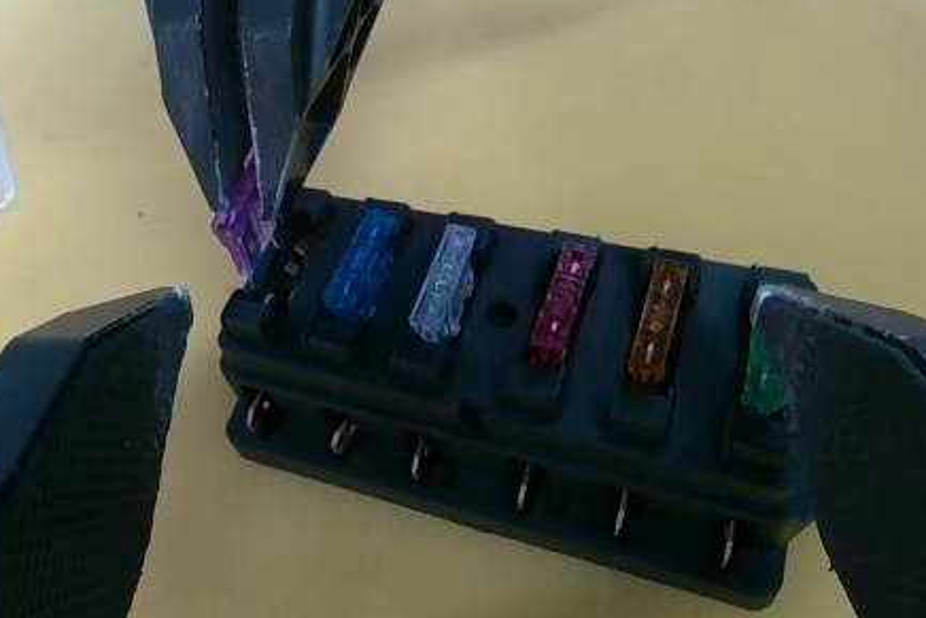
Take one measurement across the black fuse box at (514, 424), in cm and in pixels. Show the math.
Real size ≈ 4.8 cm
Edges: (495, 531), (548, 235)
Size in the image = sqrt((548 - 495)^2 + (531 - 235)^2) = 301 px
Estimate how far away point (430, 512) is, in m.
0.14
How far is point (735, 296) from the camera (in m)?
0.13
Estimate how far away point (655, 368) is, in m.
0.12
